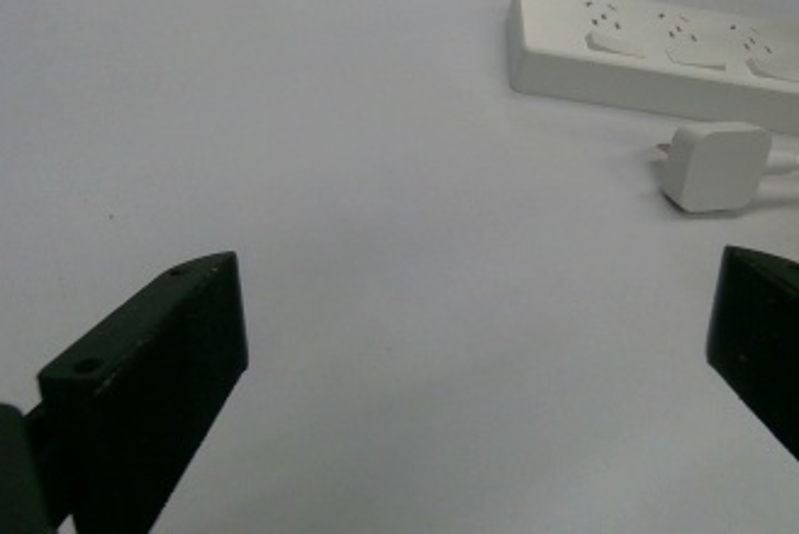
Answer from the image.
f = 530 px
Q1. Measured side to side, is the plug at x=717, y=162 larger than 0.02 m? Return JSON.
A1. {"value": true}

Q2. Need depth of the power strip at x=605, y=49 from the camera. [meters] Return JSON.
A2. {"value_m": 0.270}

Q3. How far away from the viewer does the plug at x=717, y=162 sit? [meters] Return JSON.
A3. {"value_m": 0.217}

